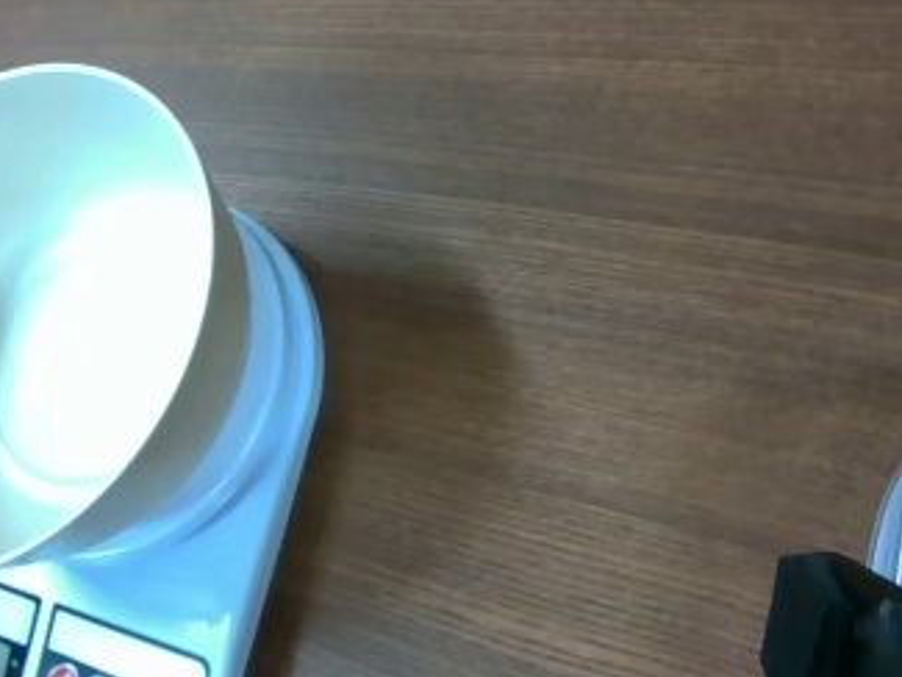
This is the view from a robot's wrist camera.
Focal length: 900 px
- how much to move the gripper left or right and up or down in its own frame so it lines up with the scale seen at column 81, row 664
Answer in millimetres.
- Left 96 millimetres; down 181 millimetres.
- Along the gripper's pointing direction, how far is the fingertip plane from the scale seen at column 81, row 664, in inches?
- Approx. 6 inches.
